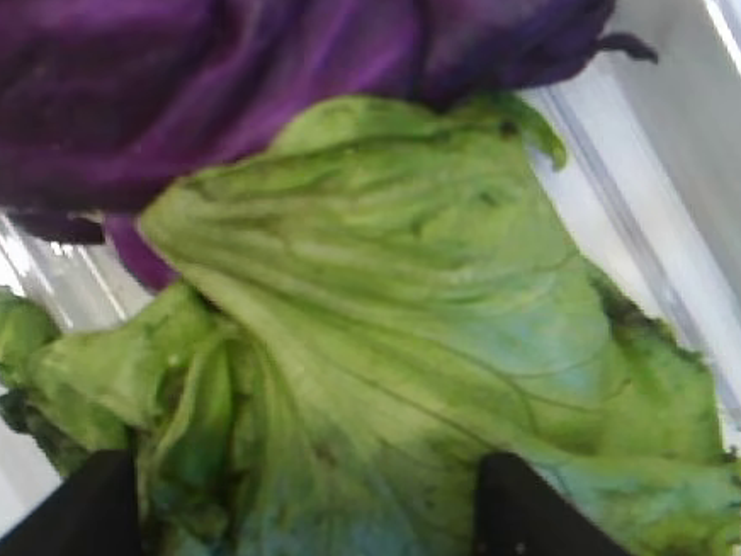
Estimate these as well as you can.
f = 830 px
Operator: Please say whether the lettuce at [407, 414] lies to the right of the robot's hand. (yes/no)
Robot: yes
